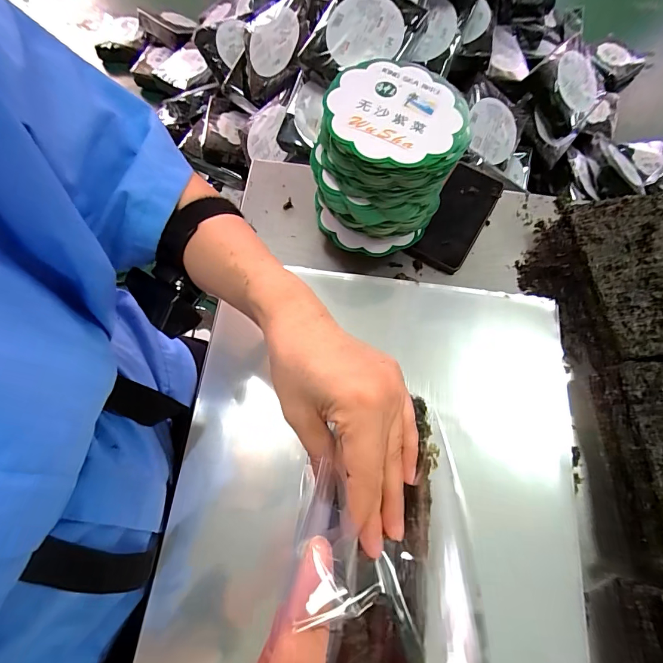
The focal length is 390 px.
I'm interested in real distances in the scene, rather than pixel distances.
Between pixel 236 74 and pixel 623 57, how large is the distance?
4.528ft

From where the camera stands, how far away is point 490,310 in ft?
1.588

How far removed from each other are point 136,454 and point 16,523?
126 millimetres

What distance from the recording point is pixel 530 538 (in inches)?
16.64

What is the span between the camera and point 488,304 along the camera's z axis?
19.13 inches

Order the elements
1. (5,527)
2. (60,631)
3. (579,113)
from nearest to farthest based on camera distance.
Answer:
(5,527) → (60,631) → (579,113)

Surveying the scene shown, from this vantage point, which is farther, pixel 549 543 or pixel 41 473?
pixel 549 543

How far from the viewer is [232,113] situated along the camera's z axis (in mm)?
1038

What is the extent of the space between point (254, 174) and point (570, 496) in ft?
1.836

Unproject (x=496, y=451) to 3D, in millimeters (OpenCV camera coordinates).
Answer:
(197, 144, 463)

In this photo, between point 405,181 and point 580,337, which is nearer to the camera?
point 405,181

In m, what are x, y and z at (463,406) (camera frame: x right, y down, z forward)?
(0.166, 0.094, 0.486)

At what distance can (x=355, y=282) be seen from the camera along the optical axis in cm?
48.9

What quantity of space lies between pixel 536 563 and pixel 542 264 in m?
0.354

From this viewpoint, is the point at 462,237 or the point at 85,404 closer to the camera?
the point at 85,404

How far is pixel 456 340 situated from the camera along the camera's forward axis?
1.619 ft

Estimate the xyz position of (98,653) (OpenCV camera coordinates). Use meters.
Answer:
(-0.215, 0.296, 0.356)

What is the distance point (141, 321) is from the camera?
43.9 centimetres

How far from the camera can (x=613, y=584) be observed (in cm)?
39.9

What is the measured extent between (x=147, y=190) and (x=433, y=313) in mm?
348

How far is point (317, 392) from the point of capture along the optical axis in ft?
0.688

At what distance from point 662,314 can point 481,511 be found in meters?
0.304

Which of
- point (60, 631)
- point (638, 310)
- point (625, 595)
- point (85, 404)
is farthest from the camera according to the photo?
point (638, 310)
